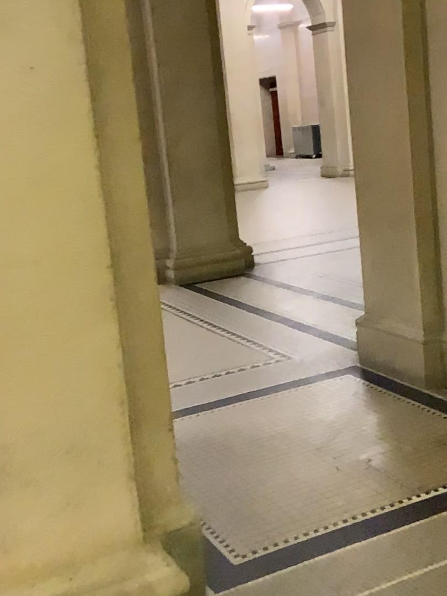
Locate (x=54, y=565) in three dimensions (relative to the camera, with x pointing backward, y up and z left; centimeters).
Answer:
(-240, -70, 44)

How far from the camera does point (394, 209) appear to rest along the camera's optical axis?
14.2 feet

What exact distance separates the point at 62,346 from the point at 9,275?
24cm

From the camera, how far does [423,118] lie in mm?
4200

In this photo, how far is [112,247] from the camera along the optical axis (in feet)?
7.72

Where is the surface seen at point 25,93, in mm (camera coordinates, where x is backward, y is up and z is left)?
(-2195, 509, 493)

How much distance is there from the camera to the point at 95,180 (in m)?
2.32

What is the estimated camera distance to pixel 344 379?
463 centimetres

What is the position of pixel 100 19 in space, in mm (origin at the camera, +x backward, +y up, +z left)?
(-2414, 773, 342)

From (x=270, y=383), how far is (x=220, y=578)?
188 centimetres

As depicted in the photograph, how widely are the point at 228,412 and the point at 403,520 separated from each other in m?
1.39

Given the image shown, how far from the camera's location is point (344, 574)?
2753 mm

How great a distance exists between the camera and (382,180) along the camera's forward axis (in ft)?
14.3

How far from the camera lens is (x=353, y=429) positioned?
155 inches

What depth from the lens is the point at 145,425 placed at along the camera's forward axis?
8.48ft
